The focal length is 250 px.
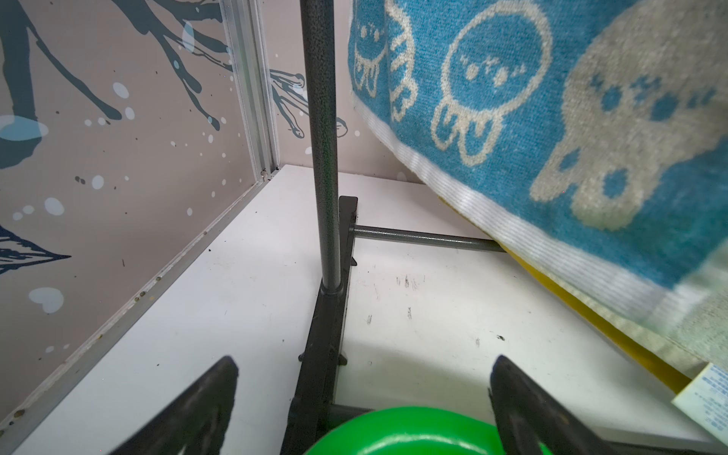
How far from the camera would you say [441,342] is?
228 millimetres

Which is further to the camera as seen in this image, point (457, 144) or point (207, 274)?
point (207, 274)

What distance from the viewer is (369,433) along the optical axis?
0.311ft

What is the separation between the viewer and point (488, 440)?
95mm

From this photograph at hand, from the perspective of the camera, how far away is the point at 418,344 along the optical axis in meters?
0.226

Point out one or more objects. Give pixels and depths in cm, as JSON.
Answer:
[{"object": "teal towel", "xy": [551, 117], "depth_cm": 13.5}, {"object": "rack post", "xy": [322, 138], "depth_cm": 15.5}]

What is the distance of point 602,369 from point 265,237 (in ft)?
1.170

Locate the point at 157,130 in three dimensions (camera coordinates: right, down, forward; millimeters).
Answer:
(-240, -101, 300)

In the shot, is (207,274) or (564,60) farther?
(207,274)

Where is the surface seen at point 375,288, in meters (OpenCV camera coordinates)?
(0.013, 0.065, 0.270)

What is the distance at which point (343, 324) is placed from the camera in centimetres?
22.6

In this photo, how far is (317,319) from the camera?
0.216 meters

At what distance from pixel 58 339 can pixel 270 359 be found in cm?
20.6

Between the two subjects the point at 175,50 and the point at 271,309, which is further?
the point at 175,50

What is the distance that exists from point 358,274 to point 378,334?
6.9cm

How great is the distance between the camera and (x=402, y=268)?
0.962 feet

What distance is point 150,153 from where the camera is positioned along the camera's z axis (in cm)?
29.5

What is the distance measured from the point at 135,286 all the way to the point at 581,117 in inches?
16.93
